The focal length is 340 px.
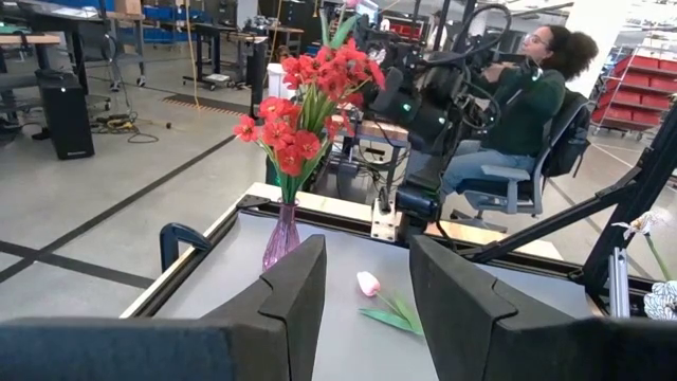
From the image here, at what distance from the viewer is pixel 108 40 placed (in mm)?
3669

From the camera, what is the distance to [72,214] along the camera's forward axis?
2092mm

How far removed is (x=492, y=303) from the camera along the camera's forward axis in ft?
0.212

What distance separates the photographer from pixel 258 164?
10.442 feet

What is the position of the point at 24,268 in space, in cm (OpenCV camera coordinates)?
(-153.8, 36.5, 164.9)

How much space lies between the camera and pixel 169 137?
11.394 feet

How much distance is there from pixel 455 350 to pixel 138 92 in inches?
219.95

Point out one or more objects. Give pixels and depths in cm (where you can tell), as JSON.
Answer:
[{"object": "purple vase", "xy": [281, 235], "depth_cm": 53.5}, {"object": "person", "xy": [525, 101]}]

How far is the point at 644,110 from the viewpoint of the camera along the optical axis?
5635 mm

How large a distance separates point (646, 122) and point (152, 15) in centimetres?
825.3

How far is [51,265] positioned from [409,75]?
6.634 feet

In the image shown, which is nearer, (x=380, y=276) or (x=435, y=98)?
(x=435, y=98)

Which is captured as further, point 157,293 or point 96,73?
point 96,73

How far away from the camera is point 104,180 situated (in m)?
2.517

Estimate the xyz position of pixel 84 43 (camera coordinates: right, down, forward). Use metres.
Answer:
(-2.730, -1.589, 3.599)

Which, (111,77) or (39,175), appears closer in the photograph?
(39,175)

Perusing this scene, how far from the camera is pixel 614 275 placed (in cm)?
62.1

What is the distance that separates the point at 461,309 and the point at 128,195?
2766 mm
